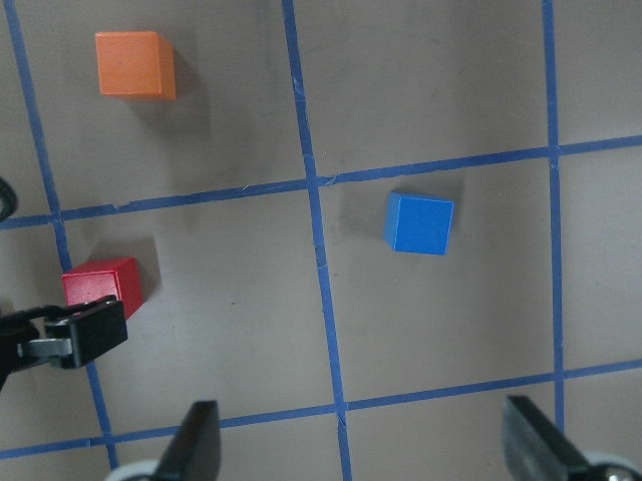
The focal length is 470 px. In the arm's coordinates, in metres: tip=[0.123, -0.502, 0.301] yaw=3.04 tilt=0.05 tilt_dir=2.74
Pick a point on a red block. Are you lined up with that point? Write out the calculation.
Red block: pixel (94, 280)
Where the gripper would land: (321, 260)
Gap right in the image ≈ -0.200 m
Gap up in the image ≈ -0.002 m
Image right, in the arm's axes = (cos(yaw), sin(yaw)) = (cos(3.04), sin(3.04)) = (-0.995, 0.101)
Image up, in the arm's axes = (-sin(yaw), cos(yaw)) = (-0.101, -0.995)
Move = gap right · image right + gap up · image up = -0.200 · (-0.995, 0.101) + (-0.002) · (-0.101, -0.995) = (0.199, -0.018) m
New position = tip + move = (0.123, -0.502) + (0.199, -0.018) = (0.322, -0.520) m
Distance to move = √(0.199² + (-0.018)²) = 0.200 m
Lined up (within 0.02 m)? 0.200 ≥ 0.02, so no
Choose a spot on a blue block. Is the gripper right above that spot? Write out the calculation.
Blue block: pixel (419, 219)
Where the gripper would land: (321, 260)
Gap right in the image ≈ 0.085 m
Gap up in the image ≈ 0.042 m
Image right, in the arm's axes = (cos(yaw), sin(yaw)) = (cos(3.04), sin(3.04)) = (-0.995, 0.101)
Image up, in the arm's axes = (-sin(yaw), cos(yaw)) = (-0.101, -0.995)
Move = gap right · image right + gap up · image up = 0.085 · (-0.995, 0.101) + 0.042 · (-0.101, -0.995) = (-0.089, -0.033) m
New position = tip + move = (0.123, -0.502) + (-0.089, -0.033) = (0.034, -0.535) m
Distance to move = √((-0.089)² + (-0.033)²) = 0.095 m
Lined up (within 0.02 m)? 0.095 ≥ 0.02, so no
